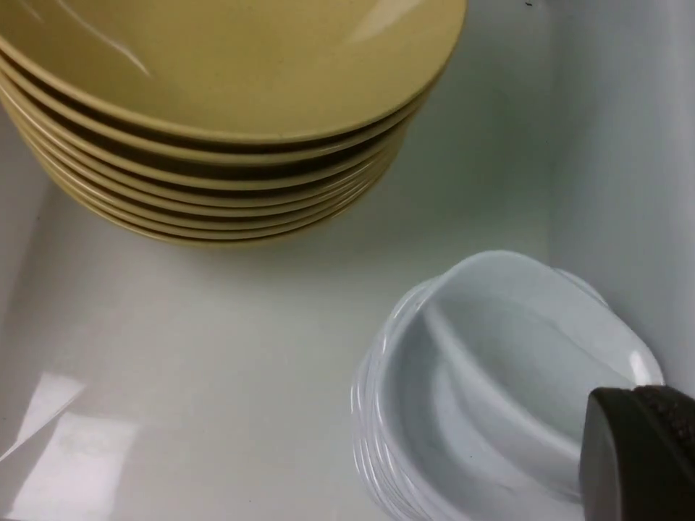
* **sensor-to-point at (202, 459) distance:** 38 centimetres
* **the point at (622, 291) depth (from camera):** 35 centimetres
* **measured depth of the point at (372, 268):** 44 centimetres
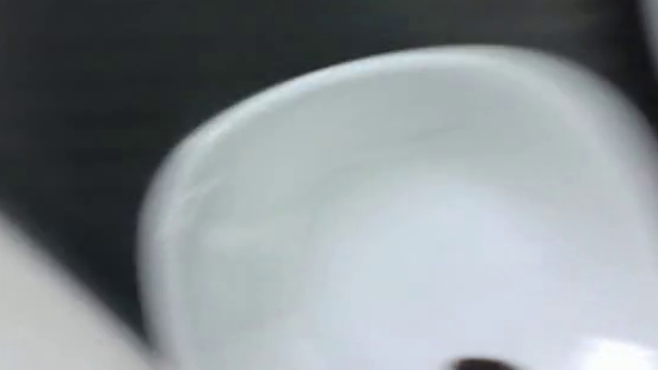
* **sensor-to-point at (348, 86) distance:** 28 centimetres
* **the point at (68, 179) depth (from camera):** 30 centimetres
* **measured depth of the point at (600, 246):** 29 centimetres
